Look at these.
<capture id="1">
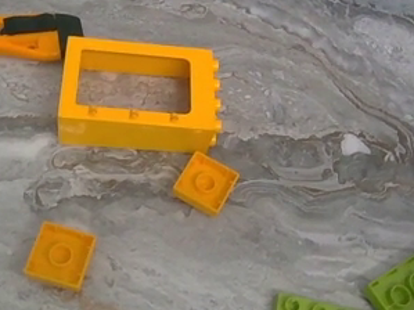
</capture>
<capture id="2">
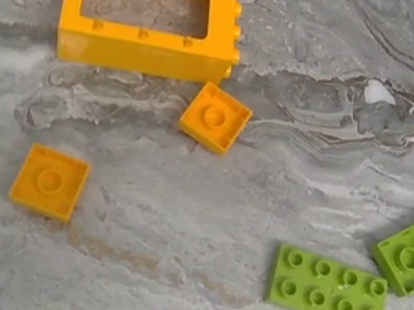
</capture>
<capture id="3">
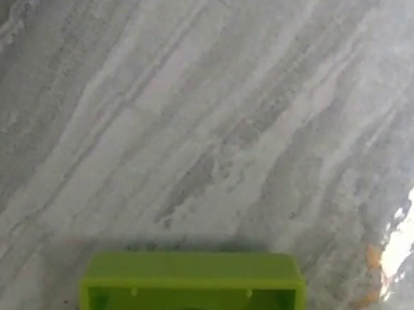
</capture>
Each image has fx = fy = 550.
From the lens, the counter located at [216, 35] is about 8.1 cm away.
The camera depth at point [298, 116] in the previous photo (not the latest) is 33.8 cm.
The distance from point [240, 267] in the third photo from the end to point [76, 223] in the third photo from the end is 10.2 cm.
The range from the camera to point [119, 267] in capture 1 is 31.4 cm.
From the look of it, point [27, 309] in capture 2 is 25.9 cm from the camera.
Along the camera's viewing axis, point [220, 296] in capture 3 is 8.1 cm out.
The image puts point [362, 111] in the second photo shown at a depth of 35.1 cm.
